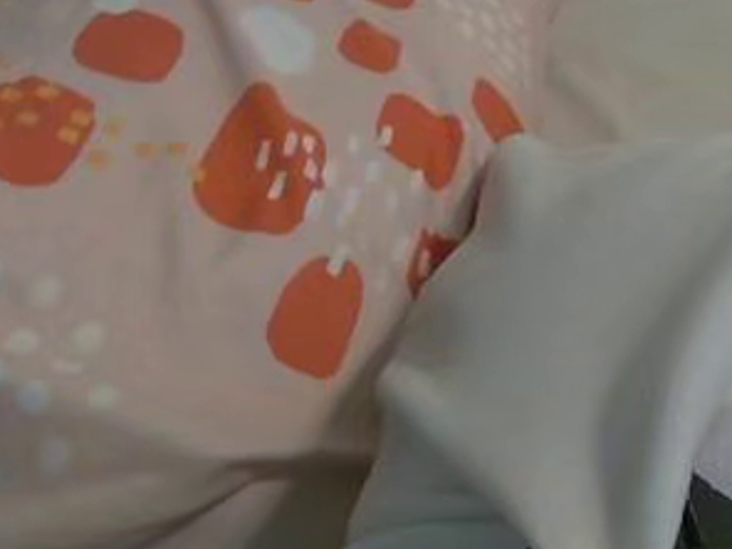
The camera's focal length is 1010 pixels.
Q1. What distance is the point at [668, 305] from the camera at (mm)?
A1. 117

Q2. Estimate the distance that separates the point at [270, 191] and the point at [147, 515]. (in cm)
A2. 15.9

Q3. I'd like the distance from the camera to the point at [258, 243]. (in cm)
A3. 46.1

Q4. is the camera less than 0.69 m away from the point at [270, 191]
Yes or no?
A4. Yes.

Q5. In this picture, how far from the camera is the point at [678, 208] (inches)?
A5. 5.5

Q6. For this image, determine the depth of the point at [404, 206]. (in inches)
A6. 20.2

